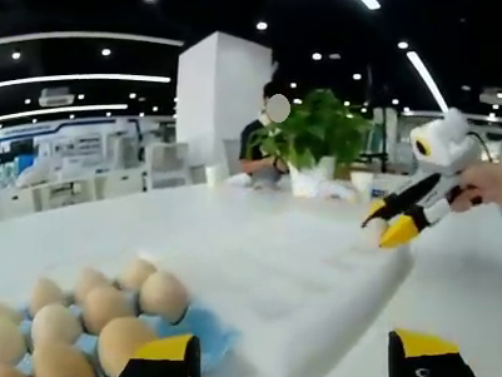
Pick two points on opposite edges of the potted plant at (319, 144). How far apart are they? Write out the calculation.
Real size ≈ 22.9 cm
Edges: (291, 108), (337, 166)
Apparent size = √((337 - 291)² + (166 - 108)²) = 74 px
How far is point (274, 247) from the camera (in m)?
0.330
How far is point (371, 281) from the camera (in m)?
0.246
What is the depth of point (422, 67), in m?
3.884
